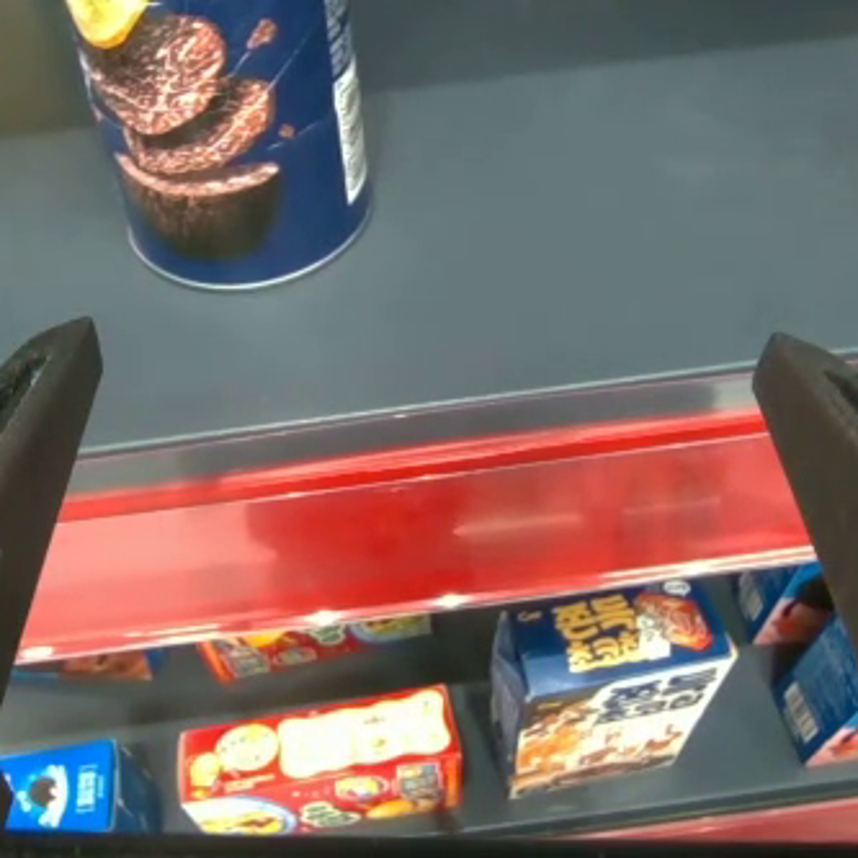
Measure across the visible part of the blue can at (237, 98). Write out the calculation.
Actual size ≈ 5.9 cm
Opposite edges: (98, 116), (356, 83)
Size in the image = √((356 − 98)² + (116 − 83)²) = 260 px
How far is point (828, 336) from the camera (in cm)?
19.0
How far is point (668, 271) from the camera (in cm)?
20.7
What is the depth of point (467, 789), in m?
0.506
